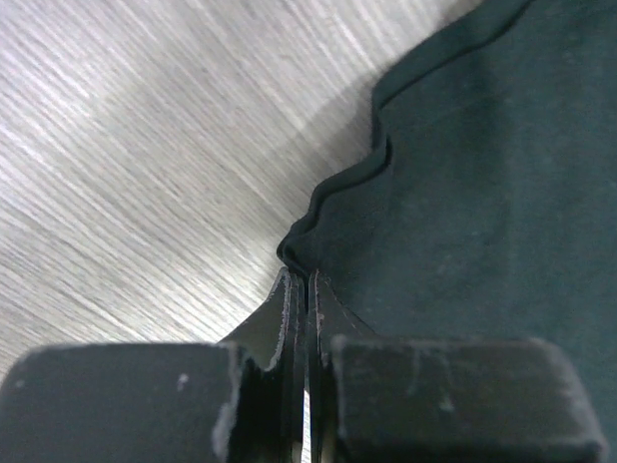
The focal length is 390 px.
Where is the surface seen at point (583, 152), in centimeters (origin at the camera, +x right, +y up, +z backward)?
(12.9, 3.7, -18.1)

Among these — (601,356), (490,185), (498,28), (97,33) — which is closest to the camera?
(97,33)

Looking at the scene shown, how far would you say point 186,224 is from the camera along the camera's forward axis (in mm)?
157

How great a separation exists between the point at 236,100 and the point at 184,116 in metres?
0.020

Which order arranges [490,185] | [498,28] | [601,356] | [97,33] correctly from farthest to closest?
1. [601,356]
2. [490,185]
3. [498,28]
4. [97,33]

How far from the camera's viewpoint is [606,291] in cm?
21.3

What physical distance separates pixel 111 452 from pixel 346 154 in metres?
0.143

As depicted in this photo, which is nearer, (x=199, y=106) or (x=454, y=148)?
(x=199, y=106)

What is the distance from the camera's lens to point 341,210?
0.166 metres

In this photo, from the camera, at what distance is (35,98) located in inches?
5.19

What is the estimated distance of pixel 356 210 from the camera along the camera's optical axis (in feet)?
0.553

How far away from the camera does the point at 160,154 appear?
146 millimetres

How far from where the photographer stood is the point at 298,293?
0.114 meters

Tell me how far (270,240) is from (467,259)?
96mm

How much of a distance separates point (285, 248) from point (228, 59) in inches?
2.97

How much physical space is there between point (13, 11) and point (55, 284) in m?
0.096

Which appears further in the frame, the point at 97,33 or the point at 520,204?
the point at 520,204

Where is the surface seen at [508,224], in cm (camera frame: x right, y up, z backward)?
(9.6, 0.4, -18.6)

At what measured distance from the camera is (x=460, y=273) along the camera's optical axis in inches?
7.47

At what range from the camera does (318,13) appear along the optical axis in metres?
0.140

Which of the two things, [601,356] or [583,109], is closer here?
[583,109]

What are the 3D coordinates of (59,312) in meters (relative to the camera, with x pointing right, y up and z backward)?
(-0.102, -0.033, -0.160)

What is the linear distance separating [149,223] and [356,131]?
90 mm
